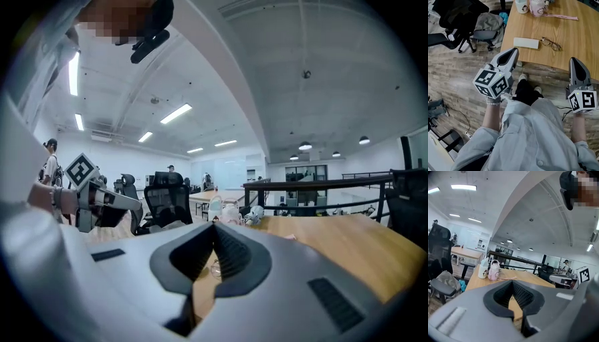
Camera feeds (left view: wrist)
* **the spot at <238, 192> depth (m):** 2.1
* **the spot at <302, 152> distance to camera (m):** 5.0
* **sensor-to-spot at <153, 183> distance (m):** 0.9
* **the spot at <257, 205> camera distance (m):** 0.7
* **camera depth of the spot at <299, 178> (m):** 5.2
